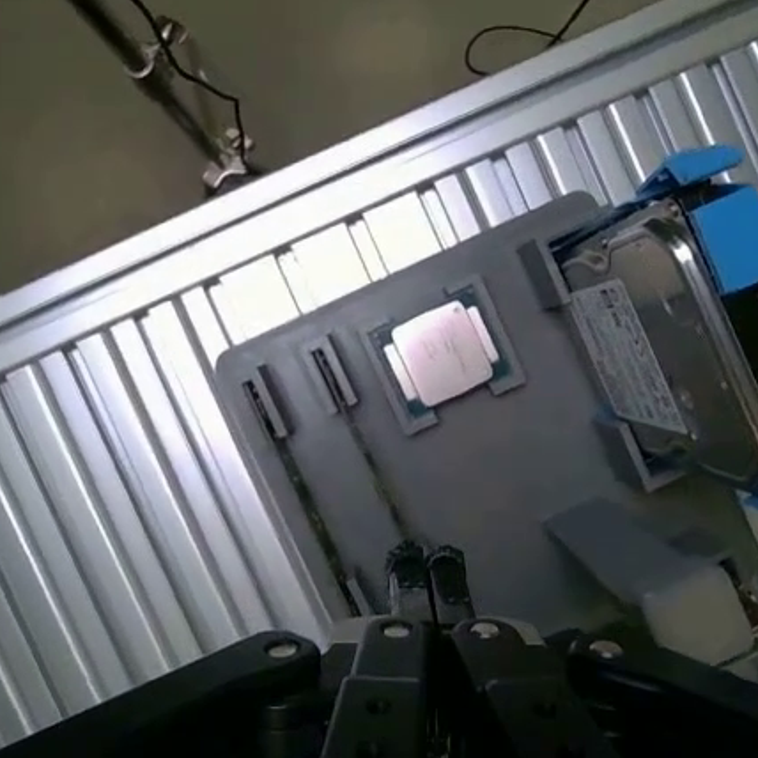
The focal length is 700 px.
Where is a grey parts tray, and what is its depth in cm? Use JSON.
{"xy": [479, 464], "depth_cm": 34.6}
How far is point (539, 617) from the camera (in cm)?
34.6
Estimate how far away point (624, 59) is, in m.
0.353
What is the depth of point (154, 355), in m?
0.356
